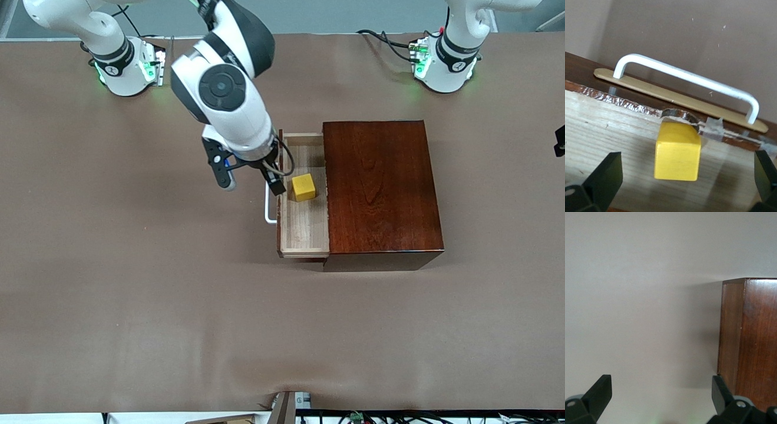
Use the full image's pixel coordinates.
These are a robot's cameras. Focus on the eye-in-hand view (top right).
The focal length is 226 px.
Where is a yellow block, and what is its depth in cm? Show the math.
Location: (678, 152)
Endpoints: (655, 150), (700, 153)
Apparent span = sqrt((700 - 655)**2 + (153 - 150)**2) = 45 px
Actual span ~ 4.8 cm
Depth = focal length * actual span / apparent span = 226 * 4.8 / 45 = 24.1 cm
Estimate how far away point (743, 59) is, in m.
0.397
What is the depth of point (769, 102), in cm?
42.1
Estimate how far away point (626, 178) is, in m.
0.305
